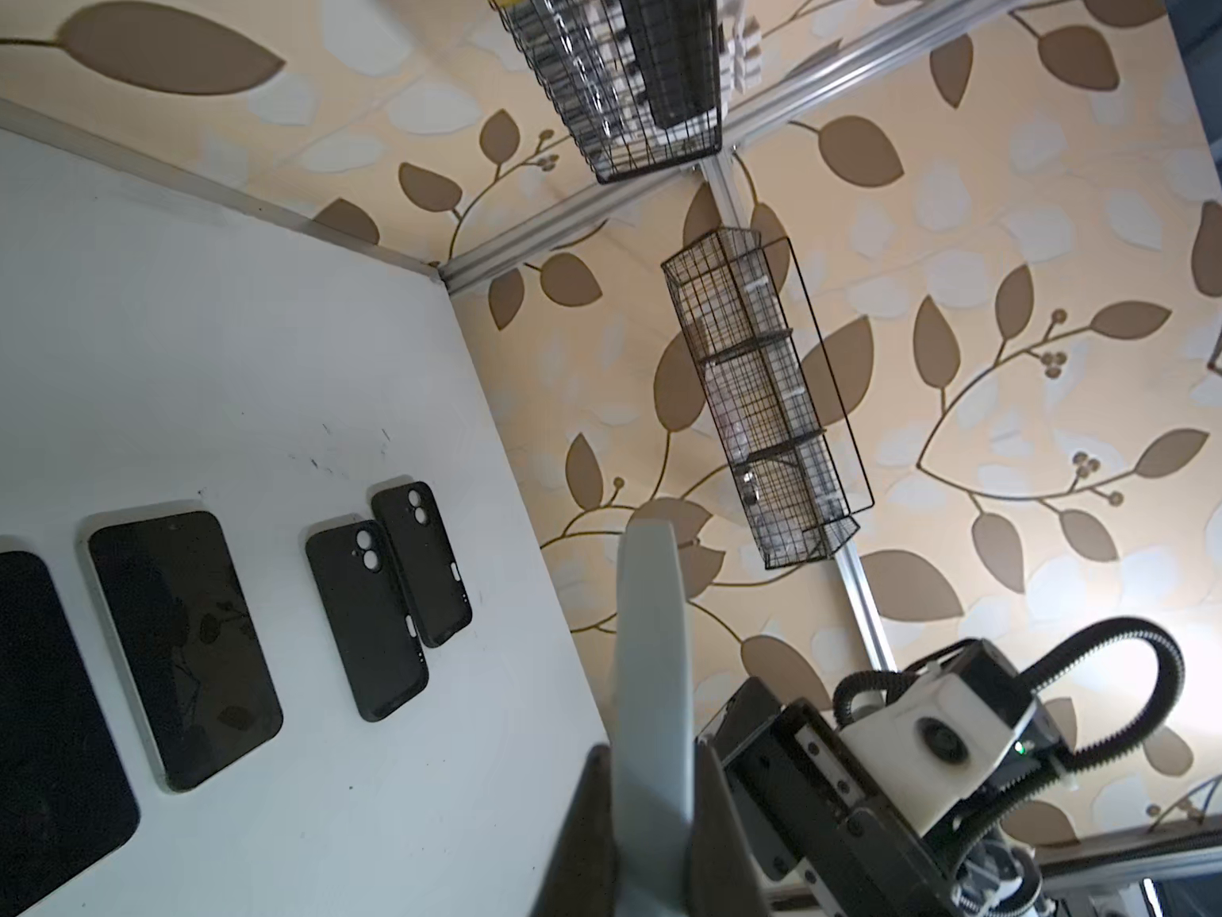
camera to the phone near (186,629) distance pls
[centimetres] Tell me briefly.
The phone near (186,629) sits about 31.7 centimetres away.

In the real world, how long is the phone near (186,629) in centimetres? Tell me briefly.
It's 14.4 centimetres long.

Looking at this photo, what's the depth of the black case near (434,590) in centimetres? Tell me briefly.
Roughly 53.1 centimetres.

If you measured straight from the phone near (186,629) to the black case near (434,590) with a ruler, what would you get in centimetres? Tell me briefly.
22.3 centimetres or so.

